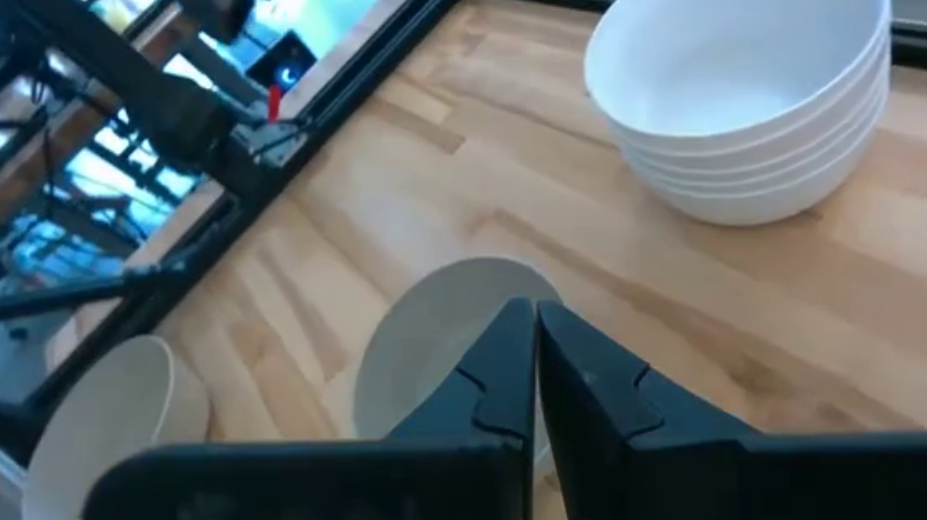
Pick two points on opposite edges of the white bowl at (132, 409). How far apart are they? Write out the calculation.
Physical span ~ 16.9 cm
Opposite edges: (25, 490), (189, 372)
Span in the image = sqrt((189 - 25)**2 + (490 - 372)**2) = 202 px
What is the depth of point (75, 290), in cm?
56.5
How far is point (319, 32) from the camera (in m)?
2.696
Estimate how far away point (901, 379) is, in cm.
27.5
